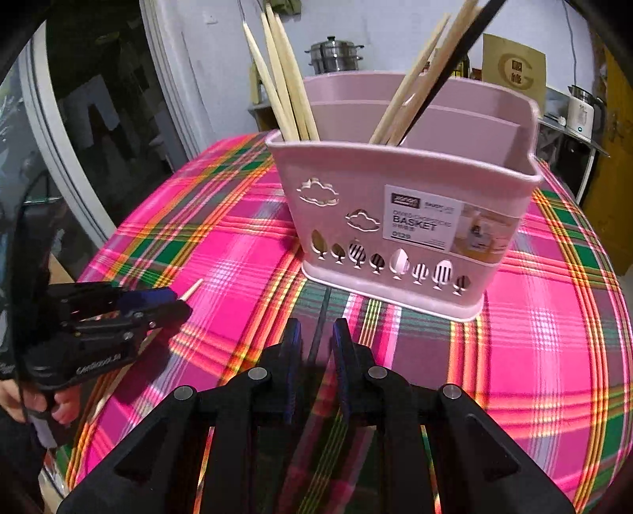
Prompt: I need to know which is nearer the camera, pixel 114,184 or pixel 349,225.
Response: Pixel 349,225.

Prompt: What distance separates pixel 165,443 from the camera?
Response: 1.7 inches.

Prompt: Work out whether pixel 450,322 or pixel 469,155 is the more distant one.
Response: Pixel 450,322.

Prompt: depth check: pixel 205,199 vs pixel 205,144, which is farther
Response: Pixel 205,144.

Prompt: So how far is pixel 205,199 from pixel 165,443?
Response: 13.2 inches.

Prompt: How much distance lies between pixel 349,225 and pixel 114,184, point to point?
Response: 124.1 inches.

